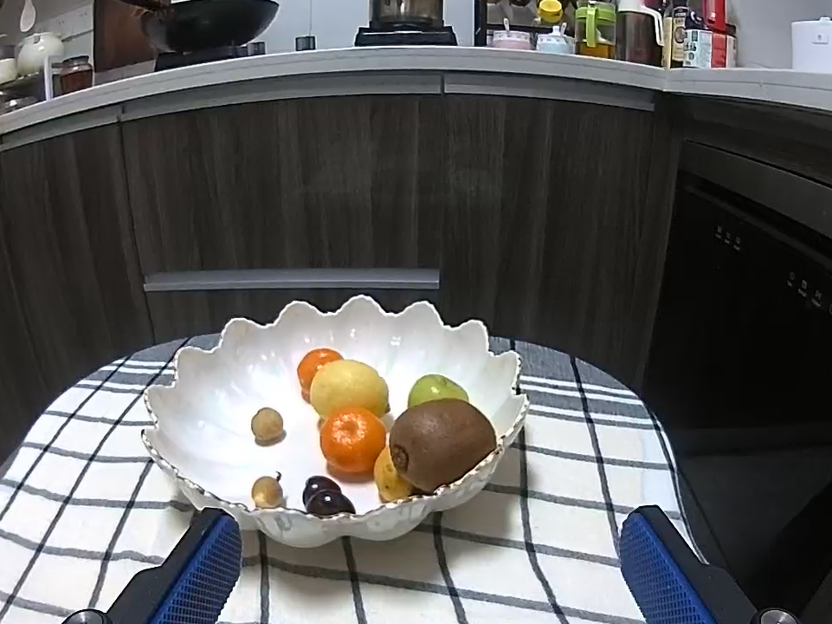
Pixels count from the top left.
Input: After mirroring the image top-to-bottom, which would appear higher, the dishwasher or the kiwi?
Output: the kiwi
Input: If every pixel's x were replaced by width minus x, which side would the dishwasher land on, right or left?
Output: left
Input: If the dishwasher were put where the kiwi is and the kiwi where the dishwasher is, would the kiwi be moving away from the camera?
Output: yes
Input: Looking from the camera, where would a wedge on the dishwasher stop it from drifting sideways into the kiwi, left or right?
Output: left
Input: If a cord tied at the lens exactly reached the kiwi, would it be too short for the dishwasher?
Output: yes
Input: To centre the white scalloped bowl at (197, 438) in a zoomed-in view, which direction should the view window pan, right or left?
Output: left
